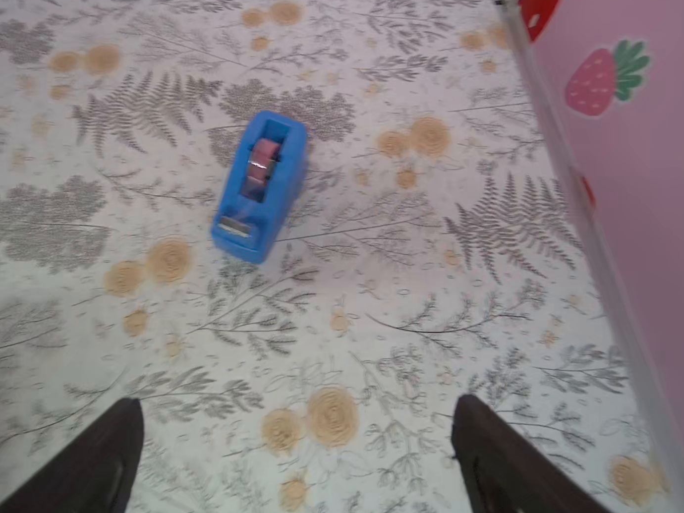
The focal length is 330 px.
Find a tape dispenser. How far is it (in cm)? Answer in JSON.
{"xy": [266, 176], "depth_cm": 27.6}
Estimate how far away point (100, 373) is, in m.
0.265
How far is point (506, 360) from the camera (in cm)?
27.5
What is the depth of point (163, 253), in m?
0.299
